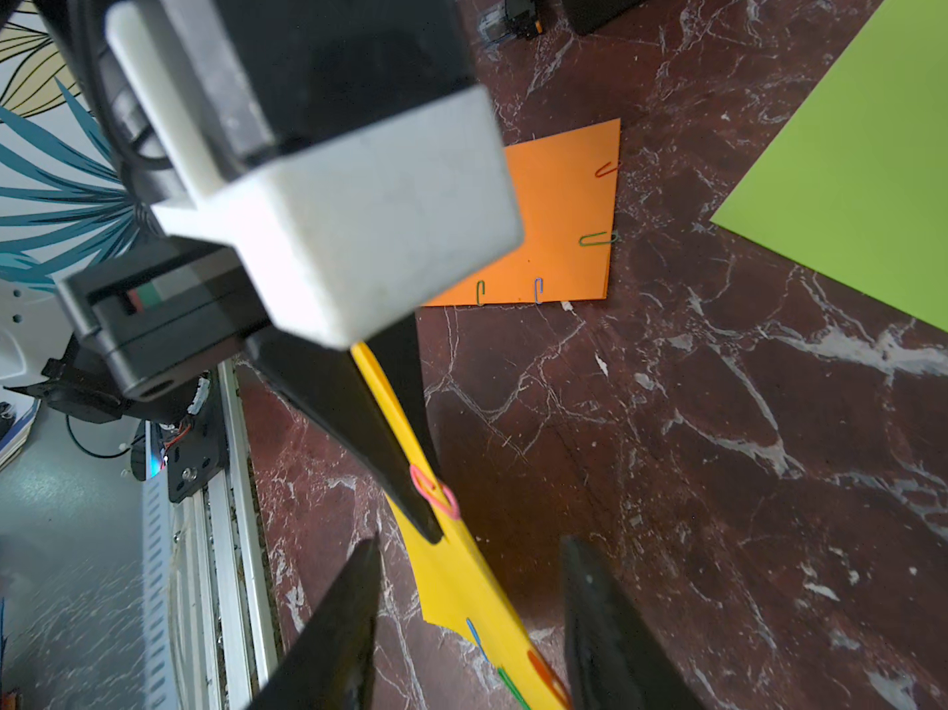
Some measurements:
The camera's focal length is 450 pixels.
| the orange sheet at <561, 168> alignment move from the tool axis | Right: 74 mm, up: 17 mm. |
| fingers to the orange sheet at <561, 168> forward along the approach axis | 316 mm. |
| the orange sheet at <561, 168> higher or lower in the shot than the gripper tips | Higher. |
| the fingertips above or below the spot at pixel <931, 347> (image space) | Below. |
